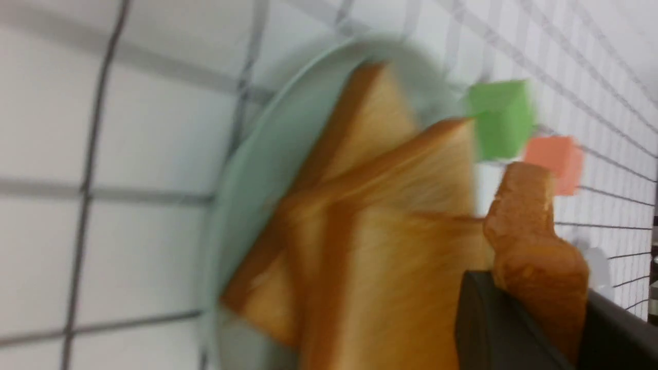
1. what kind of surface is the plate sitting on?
the plate is on a white tiled surface with dark grid lines.
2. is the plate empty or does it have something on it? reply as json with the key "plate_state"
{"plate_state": "has something on it"}
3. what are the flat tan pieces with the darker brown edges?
they look like slices of bread or toast.
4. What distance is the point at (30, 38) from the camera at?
Approx. 12.1 centimeters.
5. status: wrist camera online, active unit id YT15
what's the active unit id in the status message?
it's YT15
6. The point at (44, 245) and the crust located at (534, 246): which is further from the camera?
The point at (44, 245).
